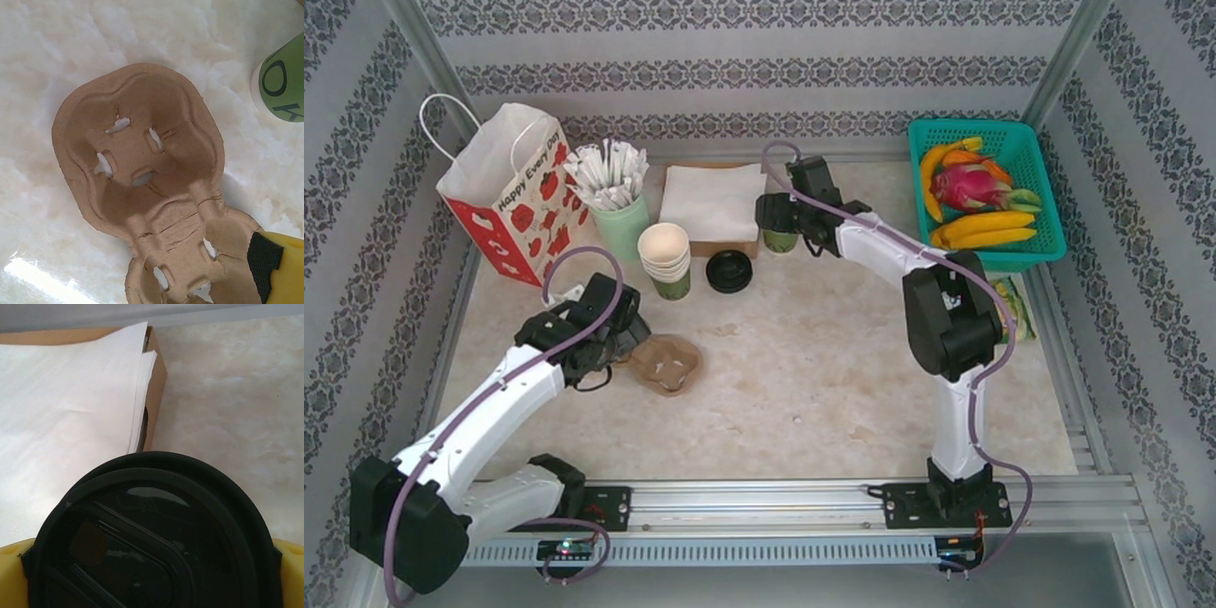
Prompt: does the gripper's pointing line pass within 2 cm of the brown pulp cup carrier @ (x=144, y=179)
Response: nope

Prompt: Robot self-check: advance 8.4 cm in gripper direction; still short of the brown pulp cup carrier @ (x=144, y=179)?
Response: yep

